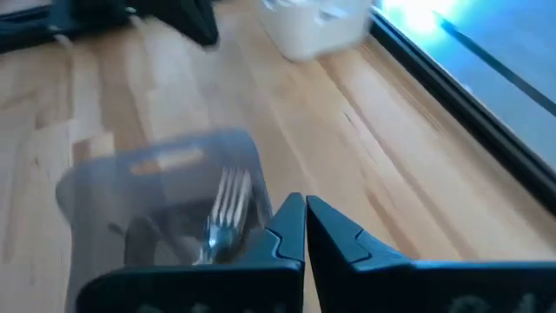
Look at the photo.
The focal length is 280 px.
How much distance separates the camera from the fork at (228, 212)?
Options: 24.7 centimeters | 17.5 centimeters | 12.4 centimeters | 8.7 centimeters
Answer: 24.7 centimeters
Work out how long the fork at (228, 212) is.
Options: 25.4 centimeters | 5.2 centimeters | 15.0 centimeters | 8.8 centimeters
Answer: 8.8 centimeters
